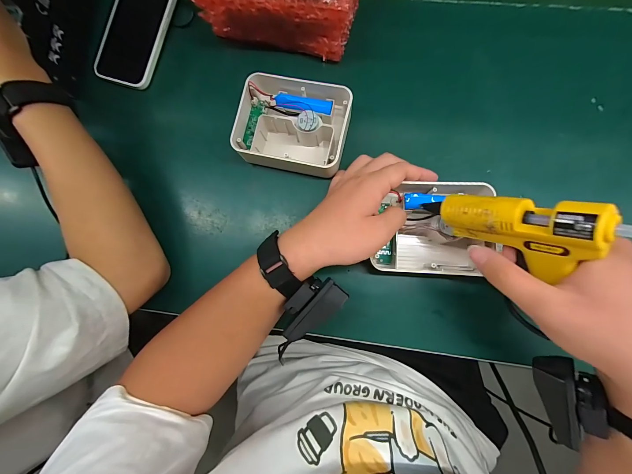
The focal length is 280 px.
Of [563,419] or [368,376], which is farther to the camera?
[368,376]

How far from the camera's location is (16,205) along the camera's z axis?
39.5 centimetres

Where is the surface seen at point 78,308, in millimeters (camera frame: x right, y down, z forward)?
(-213, 64, 255)

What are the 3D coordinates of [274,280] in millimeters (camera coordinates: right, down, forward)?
(-38, 40, 261)

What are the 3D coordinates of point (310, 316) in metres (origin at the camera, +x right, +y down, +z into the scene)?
(-0.006, 0.075, 0.268)

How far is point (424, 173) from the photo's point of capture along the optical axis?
0.997ft

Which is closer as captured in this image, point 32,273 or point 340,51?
point 32,273

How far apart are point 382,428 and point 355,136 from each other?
0.34 metres

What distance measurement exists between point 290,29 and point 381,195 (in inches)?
8.95

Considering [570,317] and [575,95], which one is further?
[575,95]

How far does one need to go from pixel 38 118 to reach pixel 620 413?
55.6cm

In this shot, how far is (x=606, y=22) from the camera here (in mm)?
349

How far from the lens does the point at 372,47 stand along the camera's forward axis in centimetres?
36.6

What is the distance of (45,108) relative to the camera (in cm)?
28.5

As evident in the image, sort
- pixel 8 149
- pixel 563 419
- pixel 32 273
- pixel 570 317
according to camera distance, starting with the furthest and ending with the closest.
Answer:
pixel 8 149 > pixel 32 273 > pixel 563 419 > pixel 570 317

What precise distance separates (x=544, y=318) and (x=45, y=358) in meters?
0.41

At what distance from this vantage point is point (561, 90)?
1.139ft

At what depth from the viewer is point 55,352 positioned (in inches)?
9.72

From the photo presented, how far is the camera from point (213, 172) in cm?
37.5

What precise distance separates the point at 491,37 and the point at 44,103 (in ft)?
1.70

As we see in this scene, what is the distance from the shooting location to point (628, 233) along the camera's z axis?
180mm

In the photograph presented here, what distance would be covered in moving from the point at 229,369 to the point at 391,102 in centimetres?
37.1

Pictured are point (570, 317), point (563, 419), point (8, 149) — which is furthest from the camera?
point (8, 149)
